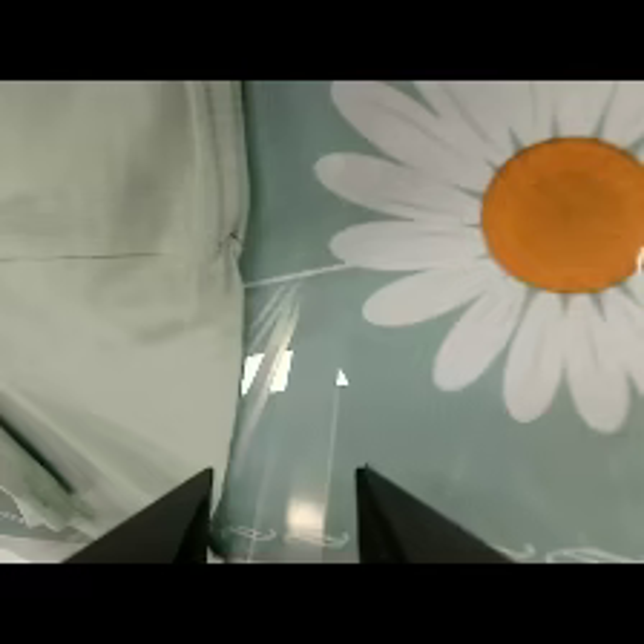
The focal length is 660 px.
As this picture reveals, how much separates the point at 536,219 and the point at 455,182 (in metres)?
0.021

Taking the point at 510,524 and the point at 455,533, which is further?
the point at 510,524

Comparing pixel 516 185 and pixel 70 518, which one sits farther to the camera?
pixel 70 518

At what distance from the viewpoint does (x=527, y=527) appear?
0.216 metres

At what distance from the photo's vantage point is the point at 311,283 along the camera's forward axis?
194 millimetres

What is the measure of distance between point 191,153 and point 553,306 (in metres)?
0.106

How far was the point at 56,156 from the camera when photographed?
8.13 inches

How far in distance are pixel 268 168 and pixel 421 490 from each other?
0.391 ft

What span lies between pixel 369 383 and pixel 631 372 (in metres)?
0.072

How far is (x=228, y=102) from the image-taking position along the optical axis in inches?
6.74

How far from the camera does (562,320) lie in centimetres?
16.8

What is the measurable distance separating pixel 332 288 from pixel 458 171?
0.050 m

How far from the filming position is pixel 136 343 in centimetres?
24.3

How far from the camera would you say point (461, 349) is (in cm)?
18.6

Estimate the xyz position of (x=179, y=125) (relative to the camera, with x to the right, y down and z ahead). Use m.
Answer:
(-0.027, -0.064, 0.181)

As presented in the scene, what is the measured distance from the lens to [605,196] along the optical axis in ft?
0.483

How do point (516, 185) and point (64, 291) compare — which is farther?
point (64, 291)

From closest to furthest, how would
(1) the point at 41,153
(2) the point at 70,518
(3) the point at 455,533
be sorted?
(3) the point at 455,533 < (1) the point at 41,153 < (2) the point at 70,518

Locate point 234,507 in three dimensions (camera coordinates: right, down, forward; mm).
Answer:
(-19, 62, 275)

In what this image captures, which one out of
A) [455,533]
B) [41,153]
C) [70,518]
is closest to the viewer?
[455,533]

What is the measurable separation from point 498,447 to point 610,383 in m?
0.040

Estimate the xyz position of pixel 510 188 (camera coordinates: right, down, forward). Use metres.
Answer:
(0.054, -0.040, 0.154)

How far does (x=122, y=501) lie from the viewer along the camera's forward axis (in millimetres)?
295
